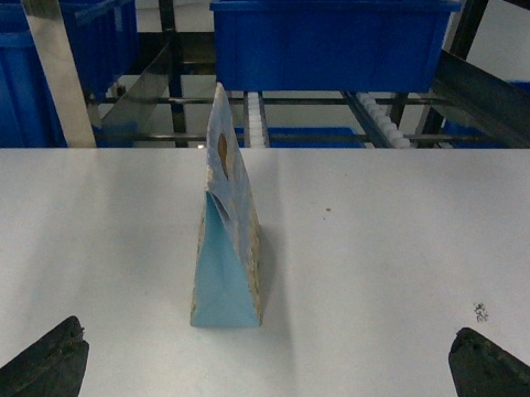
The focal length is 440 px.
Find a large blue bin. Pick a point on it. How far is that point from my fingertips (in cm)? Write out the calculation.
Where the fingertips would meet: pixel (266, 333), depth: about 10.1 cm
Large blue bin: pixel (287, 50), depth: about 85.5 cm
Ahead = object depth - fingertip depth = 85.5 - 10.1 = 75.4 cm
Right of the fingertips: about 10.7 cm
Down from the fingertips: about -38.0 cm
Straight-line distance = sqrt(ahead^2 + right^2 + down^2) = sqrt(75.4^2 + 10.7^2 + (-38.0)^2) = 85.1 cm
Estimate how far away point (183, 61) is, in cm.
117.8
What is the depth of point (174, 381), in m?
0.327
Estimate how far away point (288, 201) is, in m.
0.472
